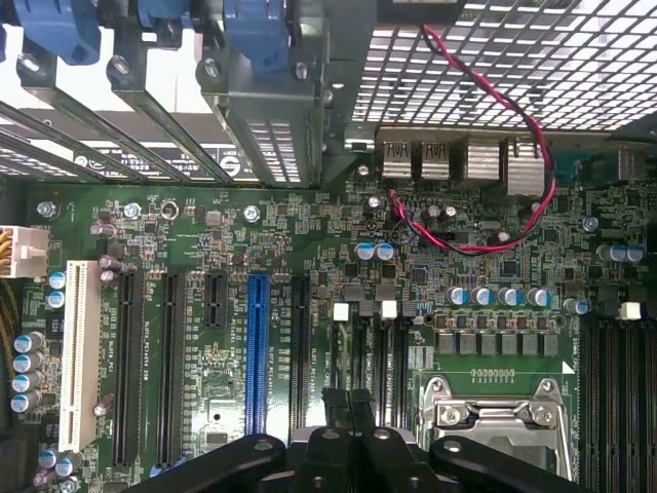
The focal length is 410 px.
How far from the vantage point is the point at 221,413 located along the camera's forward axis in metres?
0.196

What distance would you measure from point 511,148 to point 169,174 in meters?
0.151

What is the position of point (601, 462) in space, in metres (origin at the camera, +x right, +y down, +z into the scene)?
(0.135, 0.105, 0.198)

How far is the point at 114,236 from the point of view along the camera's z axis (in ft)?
0.648

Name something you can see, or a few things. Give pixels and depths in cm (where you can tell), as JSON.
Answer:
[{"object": "CPU socket", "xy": [493, 416], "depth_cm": 19.3}, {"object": "red cable", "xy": [501, 100]}]

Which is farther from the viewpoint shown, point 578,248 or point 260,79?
point 578,248

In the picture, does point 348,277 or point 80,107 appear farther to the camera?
point 348,277

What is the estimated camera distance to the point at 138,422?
0.635 ft

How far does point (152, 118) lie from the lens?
0.112m

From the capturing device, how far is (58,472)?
18.5 cm

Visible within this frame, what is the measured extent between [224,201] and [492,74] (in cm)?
13.1

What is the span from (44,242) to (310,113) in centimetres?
16.3

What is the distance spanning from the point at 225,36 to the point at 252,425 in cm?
17.1

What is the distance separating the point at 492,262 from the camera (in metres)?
0.202

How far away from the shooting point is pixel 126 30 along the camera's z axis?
9.0 centimetres

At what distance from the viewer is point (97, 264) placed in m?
0.189

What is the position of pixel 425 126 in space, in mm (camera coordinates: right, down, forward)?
(41, -52, 167)

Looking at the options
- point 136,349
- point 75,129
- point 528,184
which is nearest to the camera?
point 75,129
